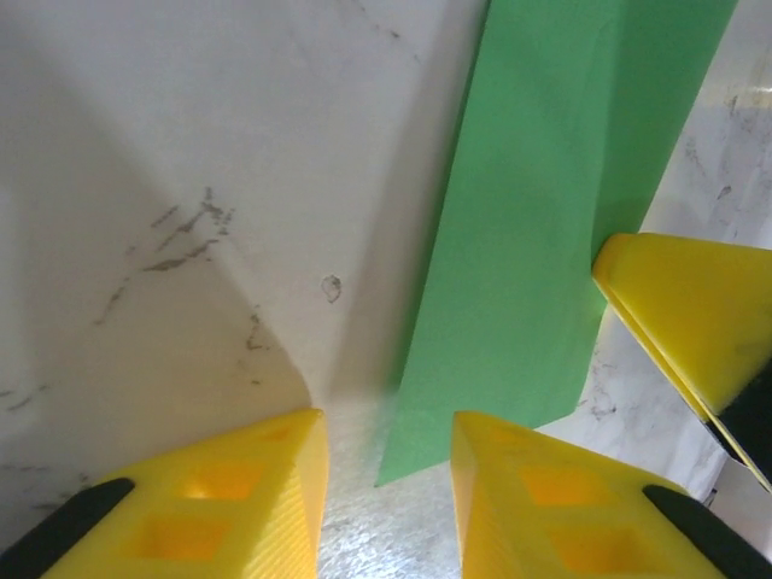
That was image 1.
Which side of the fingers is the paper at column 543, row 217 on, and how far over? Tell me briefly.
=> Close to 3.8 cm right.
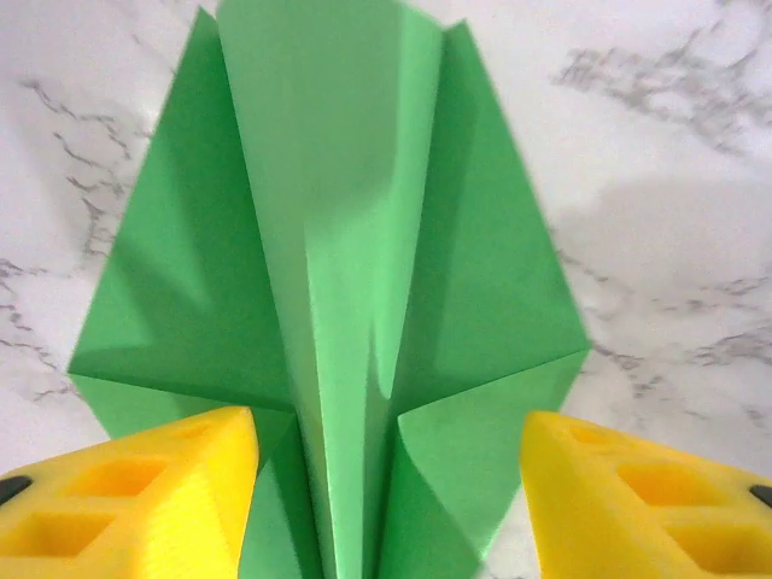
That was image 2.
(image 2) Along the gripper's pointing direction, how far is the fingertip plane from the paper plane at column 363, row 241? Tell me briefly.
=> 2.8 cm along the approach axis.
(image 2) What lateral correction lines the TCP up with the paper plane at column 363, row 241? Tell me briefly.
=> 0.6 cm left, approximately.
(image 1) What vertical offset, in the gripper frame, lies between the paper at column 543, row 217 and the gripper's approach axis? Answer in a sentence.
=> I'd say 3.0 cm up.
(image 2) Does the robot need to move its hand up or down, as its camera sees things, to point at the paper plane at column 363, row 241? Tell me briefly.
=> Up, in the image.
